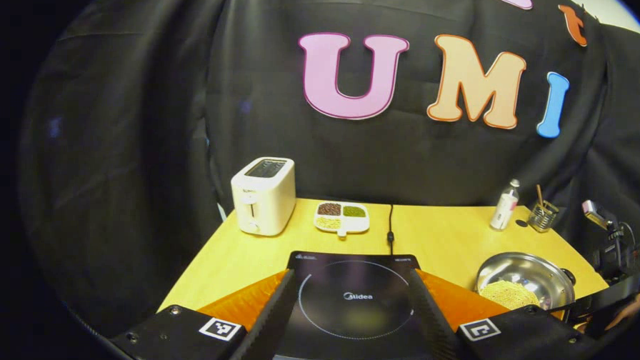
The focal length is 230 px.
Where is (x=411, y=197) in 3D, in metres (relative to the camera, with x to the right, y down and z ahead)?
(0.300, 0.067, 0.706)

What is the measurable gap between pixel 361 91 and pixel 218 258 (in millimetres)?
607

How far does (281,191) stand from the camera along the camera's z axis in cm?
56.4

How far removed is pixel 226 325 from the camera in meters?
0.073

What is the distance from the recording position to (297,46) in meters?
0.564

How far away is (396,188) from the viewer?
2.294 feet

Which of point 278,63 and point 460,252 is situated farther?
point 278,63

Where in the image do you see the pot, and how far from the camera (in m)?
(524, 276), 0.297 m

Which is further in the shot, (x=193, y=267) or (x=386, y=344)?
(x=193, y=267)

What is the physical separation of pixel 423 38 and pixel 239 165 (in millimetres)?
731

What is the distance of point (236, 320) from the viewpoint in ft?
0.270

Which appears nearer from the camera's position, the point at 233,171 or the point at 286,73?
the point at 286,73

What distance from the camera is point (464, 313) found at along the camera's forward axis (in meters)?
0.075

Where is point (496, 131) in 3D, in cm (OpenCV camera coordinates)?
(54.8, -17.2, 54.5)

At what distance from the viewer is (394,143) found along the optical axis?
2.082ft

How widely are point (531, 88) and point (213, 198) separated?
1218mm

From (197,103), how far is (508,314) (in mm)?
863

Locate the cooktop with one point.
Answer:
[353,311]

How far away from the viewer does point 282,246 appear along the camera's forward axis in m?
0.524
